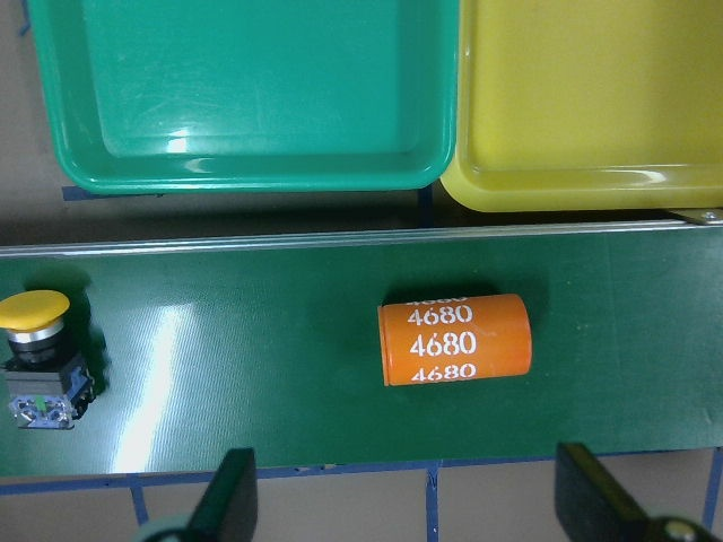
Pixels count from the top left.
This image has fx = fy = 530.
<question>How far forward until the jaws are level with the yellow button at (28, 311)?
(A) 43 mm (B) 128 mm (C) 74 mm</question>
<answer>(B)</answer>
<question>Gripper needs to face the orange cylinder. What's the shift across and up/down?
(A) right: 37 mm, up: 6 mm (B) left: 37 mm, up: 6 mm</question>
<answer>(A)</answer>
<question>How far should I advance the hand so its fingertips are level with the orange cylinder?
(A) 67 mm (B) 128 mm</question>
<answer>(B)</answer>
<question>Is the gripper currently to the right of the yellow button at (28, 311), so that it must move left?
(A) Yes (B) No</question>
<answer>(A)</answer>
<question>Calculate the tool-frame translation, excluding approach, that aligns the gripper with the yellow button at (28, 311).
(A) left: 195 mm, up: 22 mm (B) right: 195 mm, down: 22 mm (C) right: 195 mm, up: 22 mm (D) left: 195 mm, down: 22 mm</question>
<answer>(A)</answer>
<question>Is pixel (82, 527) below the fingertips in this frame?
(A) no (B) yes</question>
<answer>(B)</answer>
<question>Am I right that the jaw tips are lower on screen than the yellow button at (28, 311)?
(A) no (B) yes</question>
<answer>(B)</answer>
